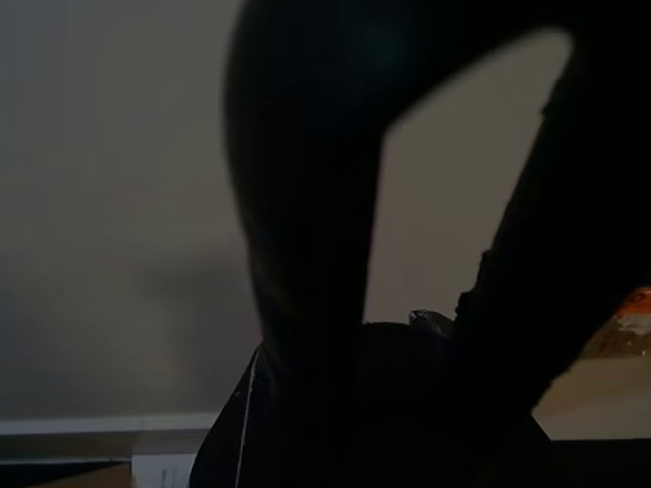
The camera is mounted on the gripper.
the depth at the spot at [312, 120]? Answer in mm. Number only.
60
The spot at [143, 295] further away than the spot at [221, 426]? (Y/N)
Y
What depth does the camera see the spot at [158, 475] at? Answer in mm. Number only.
704
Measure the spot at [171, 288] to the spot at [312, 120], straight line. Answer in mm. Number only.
422
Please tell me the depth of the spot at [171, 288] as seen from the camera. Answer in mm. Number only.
461
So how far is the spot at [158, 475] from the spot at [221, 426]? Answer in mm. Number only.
699
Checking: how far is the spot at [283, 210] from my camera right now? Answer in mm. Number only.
67
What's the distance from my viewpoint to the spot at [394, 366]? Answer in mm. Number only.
76
